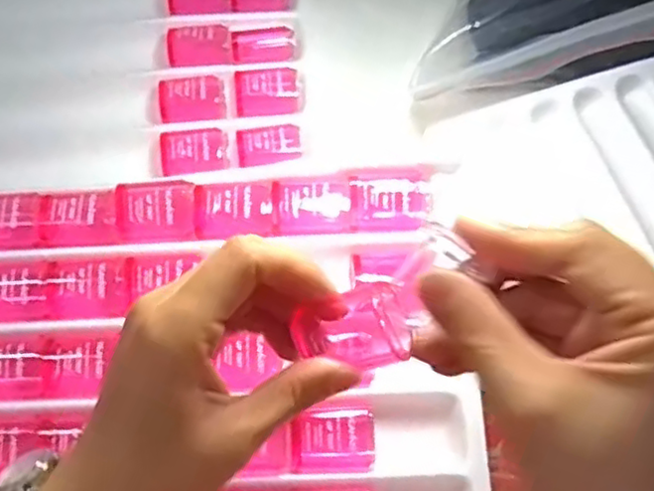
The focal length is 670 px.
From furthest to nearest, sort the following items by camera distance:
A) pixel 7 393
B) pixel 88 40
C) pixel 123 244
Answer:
pixel 88 40 > pixel 123 244 > pixel 7 393

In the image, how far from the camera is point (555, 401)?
0.194 meters

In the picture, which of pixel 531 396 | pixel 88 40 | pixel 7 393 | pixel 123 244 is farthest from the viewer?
pixel 88 40

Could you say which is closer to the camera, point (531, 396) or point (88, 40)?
point (531, 396)

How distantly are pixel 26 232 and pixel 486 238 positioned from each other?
0.836ft

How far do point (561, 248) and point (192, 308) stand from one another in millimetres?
117

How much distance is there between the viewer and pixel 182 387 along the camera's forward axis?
217 mm

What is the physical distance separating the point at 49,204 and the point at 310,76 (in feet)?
0.666

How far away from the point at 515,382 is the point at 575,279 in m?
0.035

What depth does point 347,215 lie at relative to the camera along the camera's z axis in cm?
36.7

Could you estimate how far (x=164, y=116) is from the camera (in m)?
0.456

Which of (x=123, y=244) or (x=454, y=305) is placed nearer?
(x=454, y=305)

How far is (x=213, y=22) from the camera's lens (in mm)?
479

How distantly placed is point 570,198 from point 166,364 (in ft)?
0.869

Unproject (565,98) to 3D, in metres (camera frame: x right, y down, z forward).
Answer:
(0.133, -0.079, 0.405)

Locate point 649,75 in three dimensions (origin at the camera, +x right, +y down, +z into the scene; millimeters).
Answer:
(184, -94, 418)

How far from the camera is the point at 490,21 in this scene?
17.93 inches

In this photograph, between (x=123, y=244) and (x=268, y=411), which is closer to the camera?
(x=268, y=411)

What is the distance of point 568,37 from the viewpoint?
0.442 meters

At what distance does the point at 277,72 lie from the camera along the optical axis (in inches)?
18.34

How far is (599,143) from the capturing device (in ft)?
1.300

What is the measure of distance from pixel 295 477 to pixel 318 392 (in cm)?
9.2

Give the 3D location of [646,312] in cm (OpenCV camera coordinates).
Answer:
(8.8, 2.0, 19.2)
